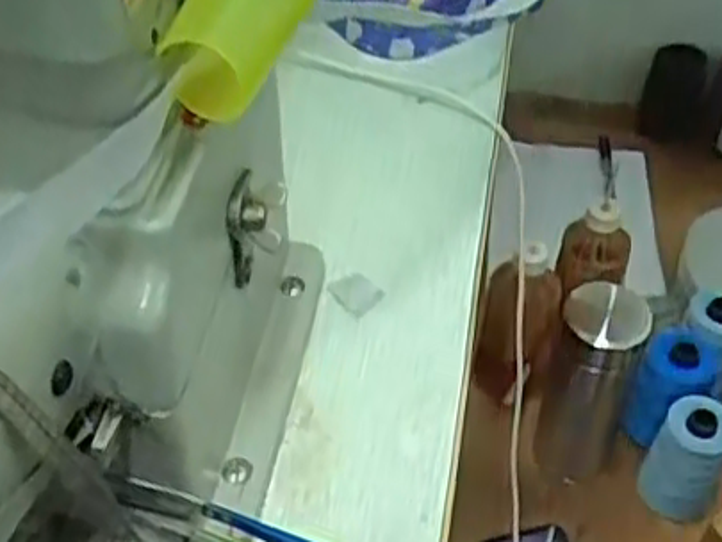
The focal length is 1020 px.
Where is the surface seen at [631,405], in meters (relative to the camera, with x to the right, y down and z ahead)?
(0.229, 0.114, 0.856)

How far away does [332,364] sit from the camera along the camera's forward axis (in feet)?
1.70

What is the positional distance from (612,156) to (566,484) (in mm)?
387

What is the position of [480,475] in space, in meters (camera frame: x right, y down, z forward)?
(0.105, 0.180, 0.893)

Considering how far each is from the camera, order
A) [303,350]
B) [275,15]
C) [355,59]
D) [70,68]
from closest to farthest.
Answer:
1. [70,68]
2. [275,15]
3. [303,350]
4. [355,59]

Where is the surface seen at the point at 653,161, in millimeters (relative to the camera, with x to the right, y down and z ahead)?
(288, -108, 997)

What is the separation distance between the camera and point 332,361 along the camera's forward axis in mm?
519

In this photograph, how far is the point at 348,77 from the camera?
66.8cm

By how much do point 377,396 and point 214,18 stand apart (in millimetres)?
214

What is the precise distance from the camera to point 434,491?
0.48 metres

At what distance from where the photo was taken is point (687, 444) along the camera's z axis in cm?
82.9

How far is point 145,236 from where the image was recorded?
34.6 centimetres

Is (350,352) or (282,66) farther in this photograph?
(282,66)

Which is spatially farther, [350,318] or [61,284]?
[350,318]

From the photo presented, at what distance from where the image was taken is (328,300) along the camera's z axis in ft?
1.79

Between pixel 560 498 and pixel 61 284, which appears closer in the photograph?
pixel 61 284

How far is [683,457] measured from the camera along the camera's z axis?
2.741ft

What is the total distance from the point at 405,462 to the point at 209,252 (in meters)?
0.15

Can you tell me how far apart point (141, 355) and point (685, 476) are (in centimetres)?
63.1

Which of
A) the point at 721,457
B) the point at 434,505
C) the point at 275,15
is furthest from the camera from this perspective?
the point at 721,457

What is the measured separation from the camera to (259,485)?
46.9 centimetres

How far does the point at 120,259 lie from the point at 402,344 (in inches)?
8.50

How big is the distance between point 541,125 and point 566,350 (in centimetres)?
42.3
